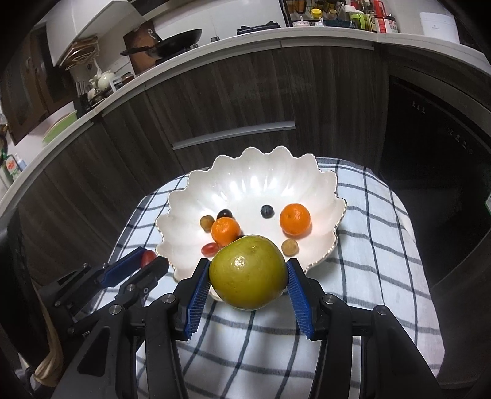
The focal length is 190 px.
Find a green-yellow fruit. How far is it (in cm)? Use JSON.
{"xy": [248, 272], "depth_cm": 9.4}
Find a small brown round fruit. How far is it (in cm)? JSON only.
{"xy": [290, 245], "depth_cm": 24.4}
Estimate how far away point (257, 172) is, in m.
0.356
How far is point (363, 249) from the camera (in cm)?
22.7
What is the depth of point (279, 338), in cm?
18.6
